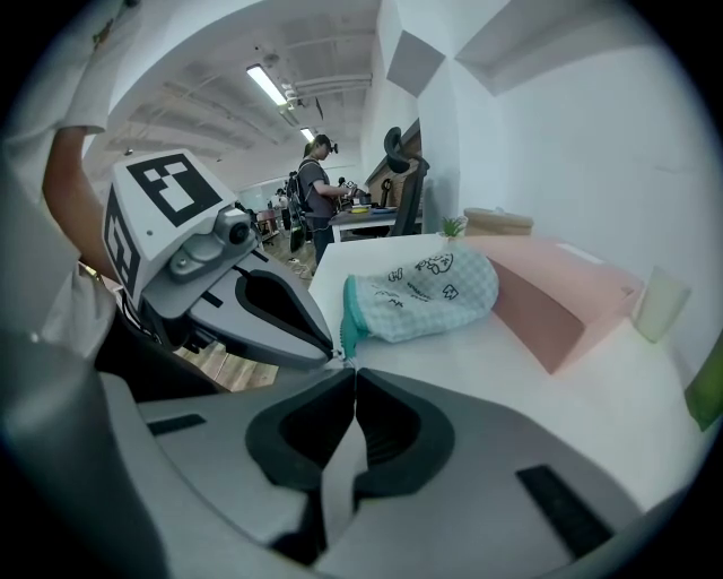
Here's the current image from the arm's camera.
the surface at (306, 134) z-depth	330.6 centimeters
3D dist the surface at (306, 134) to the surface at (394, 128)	440.6 centimeters
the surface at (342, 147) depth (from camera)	369.4 centimeters
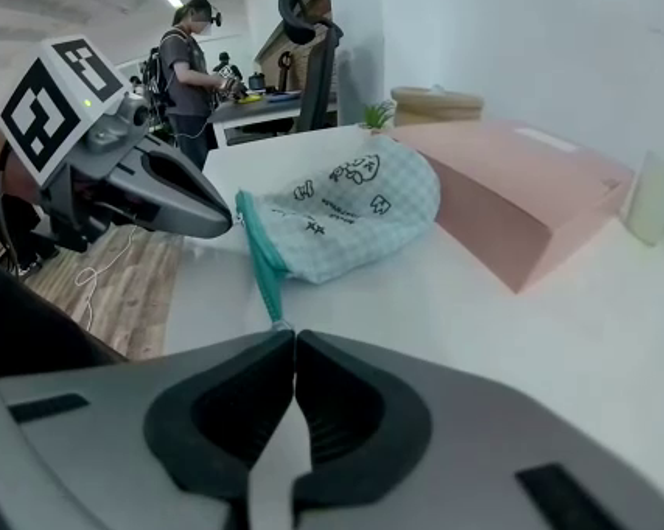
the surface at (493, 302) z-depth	16.2 centimeters
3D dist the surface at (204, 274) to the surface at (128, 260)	137.8 centimeters
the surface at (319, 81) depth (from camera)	50.7 centimeters
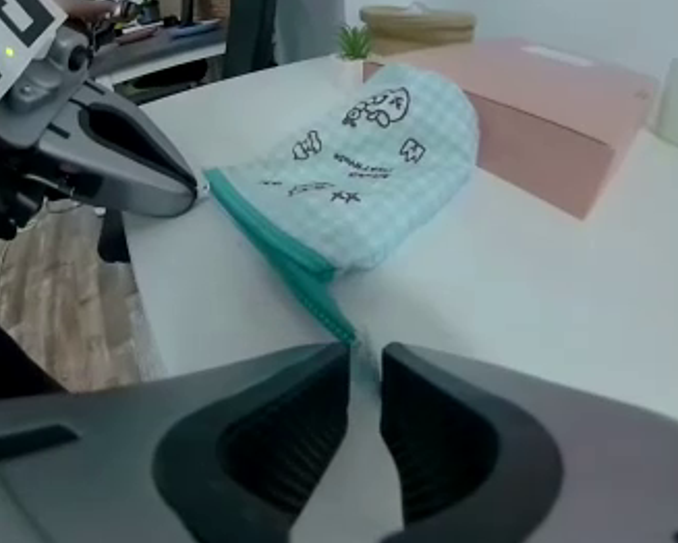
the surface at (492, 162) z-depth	21.6 centimeters
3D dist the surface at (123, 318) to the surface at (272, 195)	100.8 centimeters
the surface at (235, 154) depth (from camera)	26.8 centimeters
